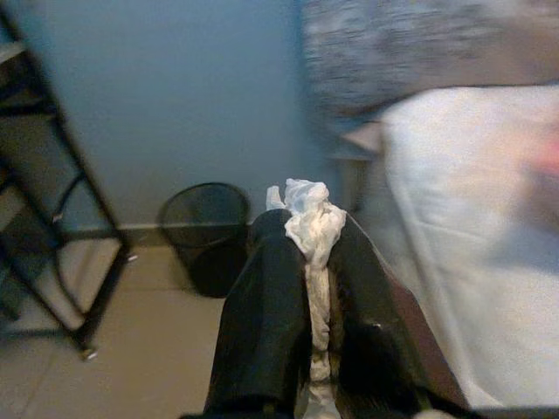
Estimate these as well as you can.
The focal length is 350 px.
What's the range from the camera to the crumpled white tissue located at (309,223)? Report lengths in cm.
7.7 cm
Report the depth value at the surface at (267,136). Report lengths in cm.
87.8 cm
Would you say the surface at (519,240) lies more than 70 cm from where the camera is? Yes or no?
no
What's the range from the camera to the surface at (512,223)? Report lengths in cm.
38.0 cm
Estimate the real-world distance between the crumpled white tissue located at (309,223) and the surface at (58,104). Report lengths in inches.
38.8 in
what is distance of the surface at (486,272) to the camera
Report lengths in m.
0.358 m
